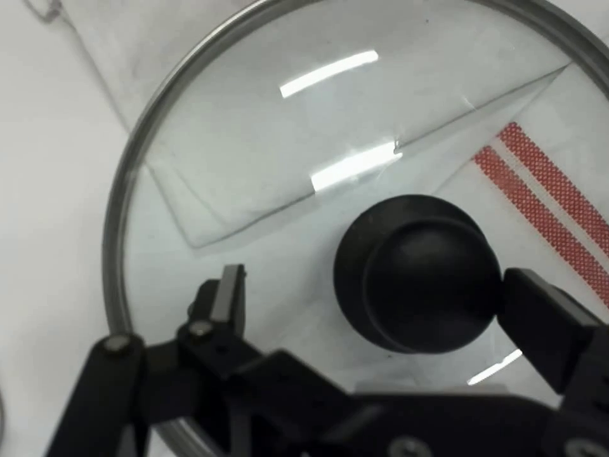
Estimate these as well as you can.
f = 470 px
30 cm: is the surface at (22,150) farther than that from the camera? Format: JSON

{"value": false}

Compute the depth of the surface at (402,106) in camera coordinates. Give it in centimeters. Format: JSON

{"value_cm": 21.2}

Now determine: the surface at (530,297) or the surface at (121,188), which is farther from the camera? Format: JSON

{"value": "surface at (121,188)"}

What is the Euclidean distance between the surface at (157,190) and the surface at (22,150)? Give it in centimeters. Format: JSON

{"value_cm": 6.4}

I want to know how far the surface at (164,381) is from the camera. Give it in centimeters. Format: JSON

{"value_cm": 10.8}

How far from the camera would you say the surface at (157,190) is? Give it in centimeters. Format: JSON

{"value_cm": 20.9}

